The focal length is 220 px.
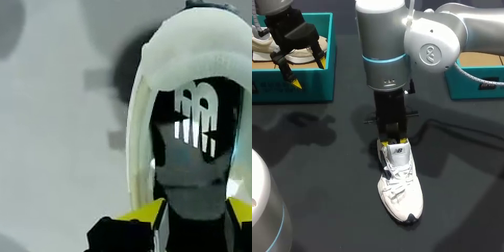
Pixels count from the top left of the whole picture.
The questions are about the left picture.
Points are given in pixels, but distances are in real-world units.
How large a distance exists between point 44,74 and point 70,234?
0.646ft

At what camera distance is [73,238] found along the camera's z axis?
264 mm

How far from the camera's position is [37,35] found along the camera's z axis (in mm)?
193

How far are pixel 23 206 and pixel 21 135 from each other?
10.7 cm

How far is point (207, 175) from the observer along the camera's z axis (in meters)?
0.147

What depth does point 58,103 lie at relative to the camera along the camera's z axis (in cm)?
20.7

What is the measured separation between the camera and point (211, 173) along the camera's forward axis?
146 millimetres

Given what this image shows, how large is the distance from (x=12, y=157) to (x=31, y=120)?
0.064 m

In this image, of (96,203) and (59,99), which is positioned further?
(96,203)

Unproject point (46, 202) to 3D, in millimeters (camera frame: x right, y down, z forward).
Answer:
(-105, 92, 253)

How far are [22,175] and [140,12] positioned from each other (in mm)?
222

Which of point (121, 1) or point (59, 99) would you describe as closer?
point (121, 1)

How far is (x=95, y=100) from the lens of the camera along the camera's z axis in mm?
197

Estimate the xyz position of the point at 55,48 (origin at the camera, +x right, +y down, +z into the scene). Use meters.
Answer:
(-0.070, -0.069, 0.192)

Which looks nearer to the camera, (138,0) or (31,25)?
(138,0)

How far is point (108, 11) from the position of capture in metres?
0.171

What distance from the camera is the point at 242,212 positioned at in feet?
0.282
